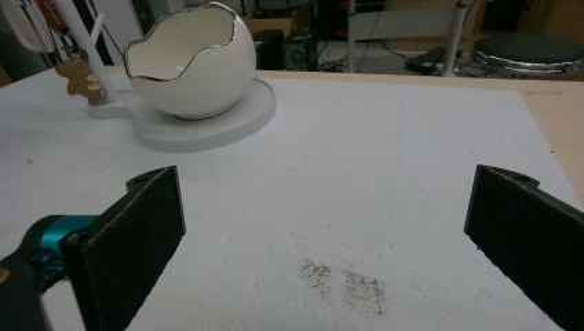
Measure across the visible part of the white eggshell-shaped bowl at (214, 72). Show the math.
True span ≈ 12.4 cm
Edge pixels: (133, 86), (252, 42)
Span in the image = √((252 − 133)² + (86 − 42)²) = 127 px
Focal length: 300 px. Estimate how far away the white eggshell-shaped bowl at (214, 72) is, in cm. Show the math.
Distance from the camera = focal length × true span ÷ span in the image = 300 × 12.4 ÷ 127 = 29.3 cm
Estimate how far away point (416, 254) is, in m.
0.185
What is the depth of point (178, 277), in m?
0.187
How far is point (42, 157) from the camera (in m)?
0.319
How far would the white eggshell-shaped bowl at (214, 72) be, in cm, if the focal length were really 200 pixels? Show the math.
Distance from the camera = focal length × true span ÷ span in the image = 200 × 12.4 ÷ 127 = 19.5 cm
